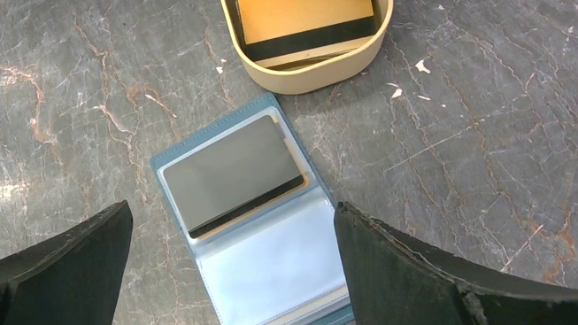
Operator check: the tan oval tray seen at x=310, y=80 left or right of TCP? Answer: Right.
camera to the tan oval tray distance pls
(Unit: metres) Answer: 0.255 meters.
The teal card holder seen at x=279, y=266: left or right of the hand? Answer: Right.
